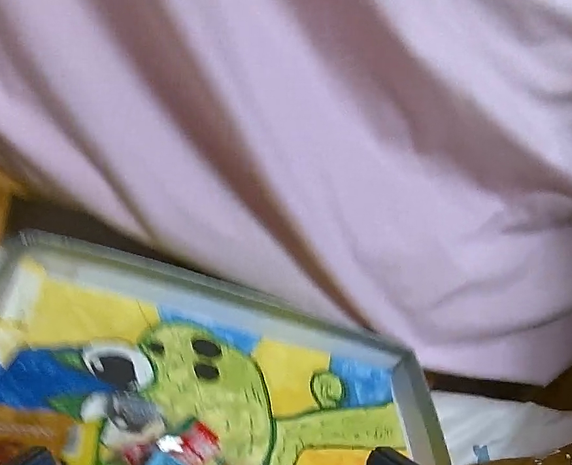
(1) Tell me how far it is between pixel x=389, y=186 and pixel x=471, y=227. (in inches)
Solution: The direct distance between pixel x=389, y=186 and pixel x=471, y=227 works out to 4.1 inches.
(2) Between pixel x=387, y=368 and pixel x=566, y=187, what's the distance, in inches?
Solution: The vector from pixel x=387, y=368 to pixel x=566, y=187 has a length of 10.6 inches.
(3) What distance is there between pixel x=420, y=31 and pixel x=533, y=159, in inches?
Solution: The distance separating pixel x=420, y=31 and pixel x=533, y=159 is roughly 6.5 inches.
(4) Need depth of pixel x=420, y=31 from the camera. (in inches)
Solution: Pixel x=420, y=31 has a depth from the camera of 14.4 inches.
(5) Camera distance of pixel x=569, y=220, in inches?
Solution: The distance between the camera and pixel x=569, y=220 comes out to 19.1 inches.
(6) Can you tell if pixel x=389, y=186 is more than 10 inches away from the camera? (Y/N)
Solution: Y.
